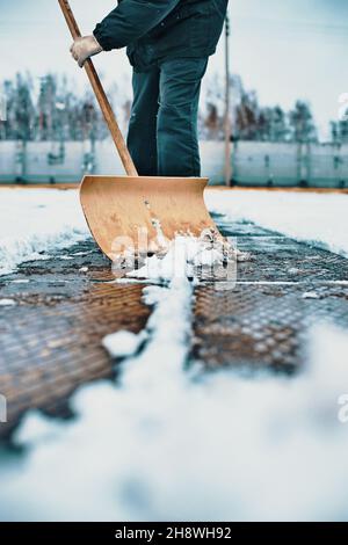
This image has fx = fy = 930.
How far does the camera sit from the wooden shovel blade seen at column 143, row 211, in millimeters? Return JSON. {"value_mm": 4150}
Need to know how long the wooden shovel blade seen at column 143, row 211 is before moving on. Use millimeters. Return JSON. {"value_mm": 546}
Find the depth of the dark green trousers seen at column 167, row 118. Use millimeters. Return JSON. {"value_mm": 4505}
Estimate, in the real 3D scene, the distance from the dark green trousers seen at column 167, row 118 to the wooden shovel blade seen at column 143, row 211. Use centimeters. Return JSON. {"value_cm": 60.2}
